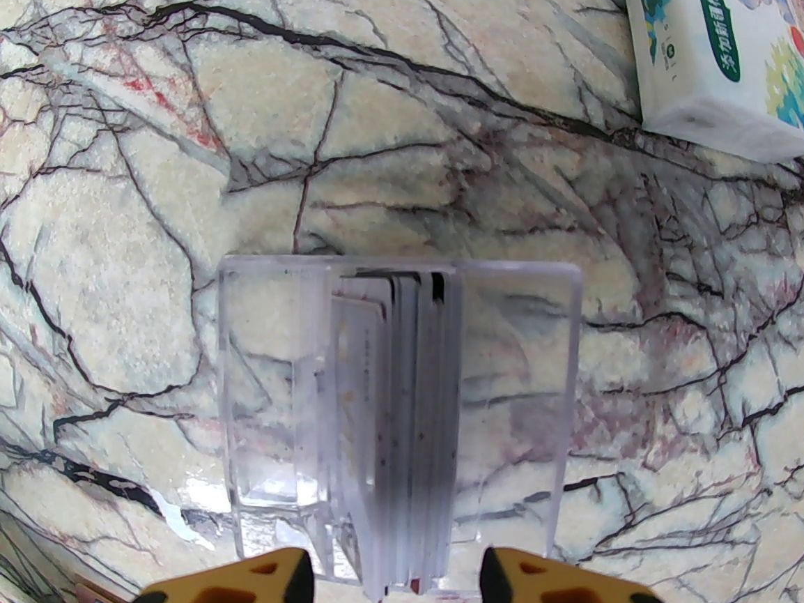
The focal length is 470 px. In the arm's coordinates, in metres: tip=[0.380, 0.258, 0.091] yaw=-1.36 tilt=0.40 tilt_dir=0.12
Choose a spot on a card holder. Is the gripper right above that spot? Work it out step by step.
Card holder: at (398, 402)
Where the gripper would land: (409, 485)
Error right in the picture ≈ -0.002 m
Error up in the picture ≈ 0.023 m
Picture right, in the arm's axes = (cos(yaw), sin(yaw)) = (cos(-1.36), sin(-1.36)) = (0.209, -0.978)
Picture up, in the arm's axes = (-sin(yaw), cos(yaw)) = (0.978, 0.209)
Move = error right × picture right + error up × picture up = -0.002 × (0.209, -0.978) + 0.023 × (0.978, 0.209) = (0.022, 0.007) m
Target = tip + move = (0.380, 0.258) + (0.022, 0.007) = (0.402, 0.265) m
Distance to move = √(0.022² + 0.007²) = 0.023 m
Lined up (within 0.02 m)? 0.023 ≥ 0.02, so no
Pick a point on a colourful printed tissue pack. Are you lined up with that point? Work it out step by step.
Colourful printed tissue pack: at (726, 79)
Where the gripper would land: (409, 485)
Error right in the picture ≈ 0.119 m
Error up in the picture ≈ 0.125 m
Picture right, in the arm's axes = (cos(yaw), sin(yaw)) = (cos(-1.36), sin(-1.36)) = (0.209, -0.978)
Picture up, in the arm's axes = (-sin(yaw), cos(yaw)) = (0.978, 0.209)
Move = error right × picture right + error up × picture up = 0.119 × (0.209, -0.978) + 0.125 × (0.978, 0.209) = (0.147, -0.090) m
Target = tip + move = (0.380, 0.258) + (0.147, -0.090) = (0.527, 0.168) m
Distance to move = √(0.147² + (-0.090)²) = 0.172 m
Lined up (within 0.02 m)? 0.172 ≥ 0.02, so no
